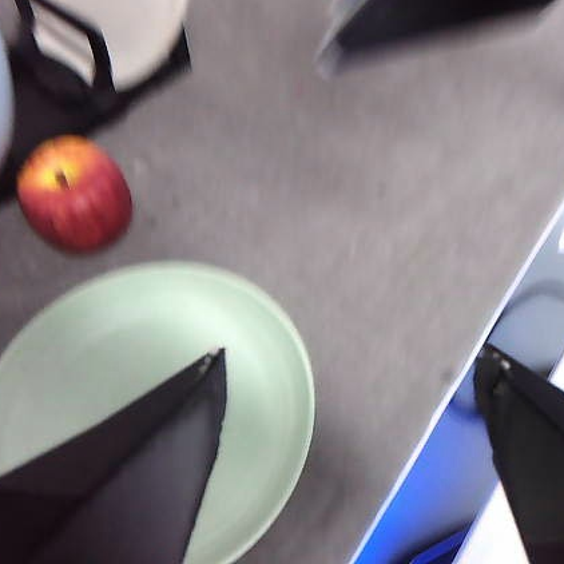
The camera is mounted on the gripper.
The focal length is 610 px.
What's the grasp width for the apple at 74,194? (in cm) 6.9 cm
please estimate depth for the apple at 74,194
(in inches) 16.0 in
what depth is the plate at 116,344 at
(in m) 0.415 m
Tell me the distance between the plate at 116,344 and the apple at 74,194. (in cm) 10.5 cm
